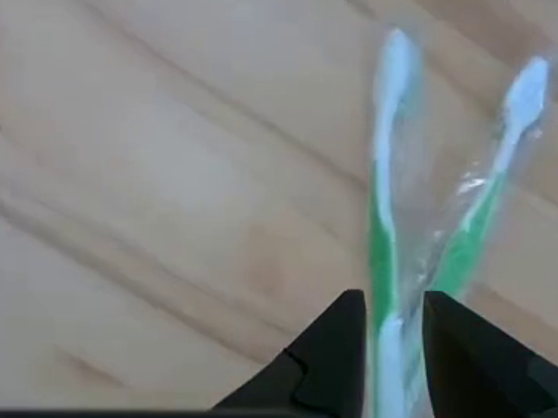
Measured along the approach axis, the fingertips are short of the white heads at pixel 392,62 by 109 mm.
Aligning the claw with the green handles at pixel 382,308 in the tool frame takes 2 mm to the right and 33 mm down.
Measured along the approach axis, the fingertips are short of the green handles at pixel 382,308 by 58 mm.
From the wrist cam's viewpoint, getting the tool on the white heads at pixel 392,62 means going up.
